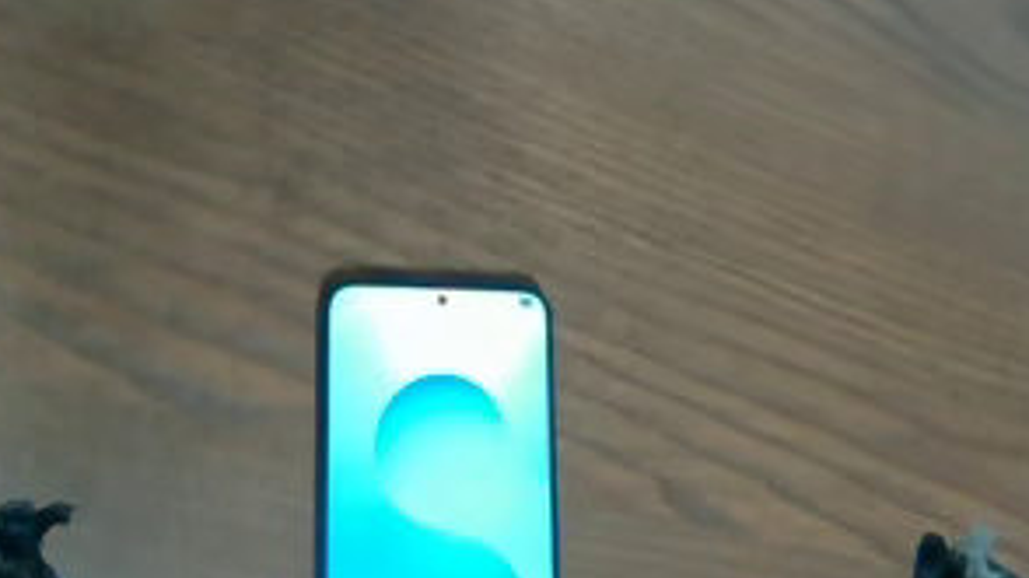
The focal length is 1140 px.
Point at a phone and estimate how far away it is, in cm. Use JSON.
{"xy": [439, 527], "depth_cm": 33.6}
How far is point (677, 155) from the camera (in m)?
0.41
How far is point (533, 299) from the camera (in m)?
0.36
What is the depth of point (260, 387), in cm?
33.0
